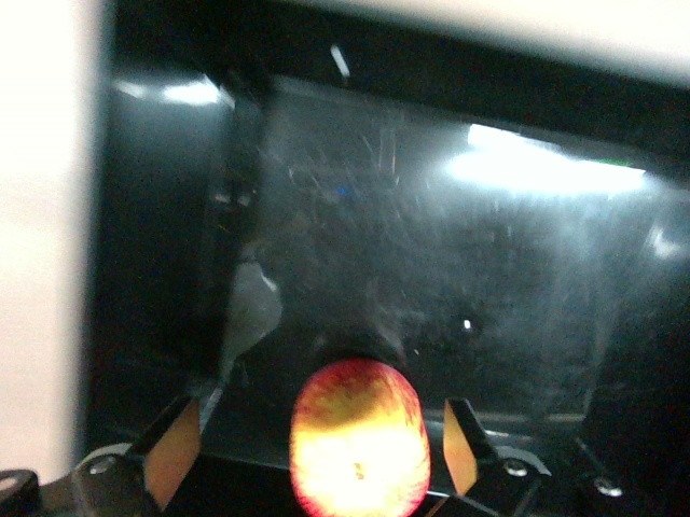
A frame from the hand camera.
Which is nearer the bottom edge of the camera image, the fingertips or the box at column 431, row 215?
the fingertips
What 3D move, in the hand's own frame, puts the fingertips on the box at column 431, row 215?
right by 5.4 cm, then up by 8.2 cm, then forward by 6.4 cm
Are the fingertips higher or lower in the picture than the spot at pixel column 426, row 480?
higher
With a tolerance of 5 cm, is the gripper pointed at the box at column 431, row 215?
no
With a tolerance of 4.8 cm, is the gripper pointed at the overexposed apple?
yes
